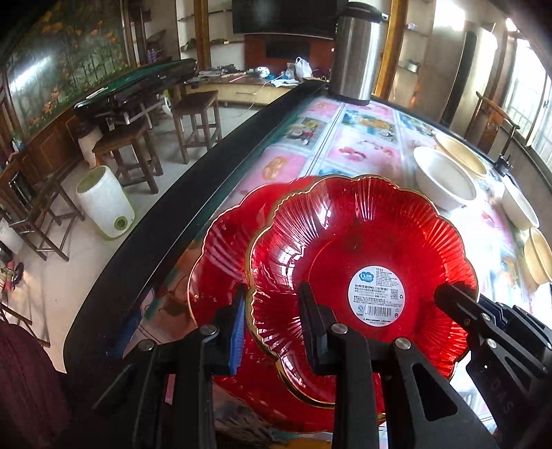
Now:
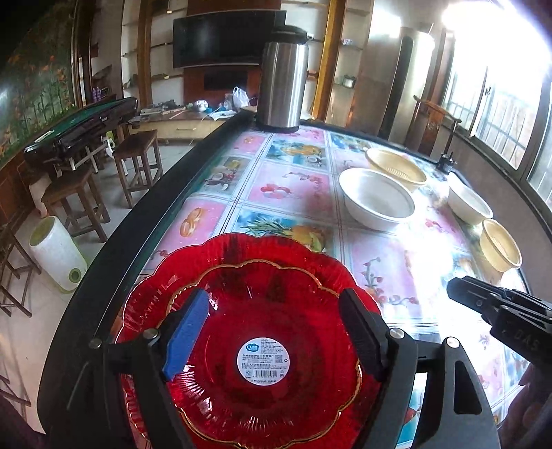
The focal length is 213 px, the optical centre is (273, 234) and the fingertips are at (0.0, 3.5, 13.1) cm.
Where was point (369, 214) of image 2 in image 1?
[439, 190]
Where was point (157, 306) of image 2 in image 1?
[243, 238]
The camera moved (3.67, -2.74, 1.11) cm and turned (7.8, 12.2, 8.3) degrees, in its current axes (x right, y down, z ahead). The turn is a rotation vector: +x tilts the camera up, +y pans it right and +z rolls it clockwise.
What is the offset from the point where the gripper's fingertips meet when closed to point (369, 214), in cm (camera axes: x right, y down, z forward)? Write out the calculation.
Same point in image 1: (439, 190)
Lens distortion: too large to triangulate
Estimated depth: about 24.6 cm
Right of the camera: about 11.9 cm
Down from the camera: about -2.5 cm
From the fingertips = (right, down, depth) - fingertips = (11.9, -2.5, 24.6) - (0.0, 3.5, 13.1) = (11.9, -6.0, 11.5) cm
If I closed now, would that point be between the fingertips? no
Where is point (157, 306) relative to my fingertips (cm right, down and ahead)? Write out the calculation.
Same point in image 1: (243, 238)
Lens distortion: too large to triangulate
Estimated depth: about 14.5 cm
Right of the camera: about -9.3 cm
Down from the camera: about 5.7 cm
From the fingertips = (right, down, depth) - fingertips = (-9.3, 5.7, 14.5) - (0.0, 3.5, 13.1) = (-9.3, 2.2, 1.4) cm
If I closed now, would that point be between the fingertips? no
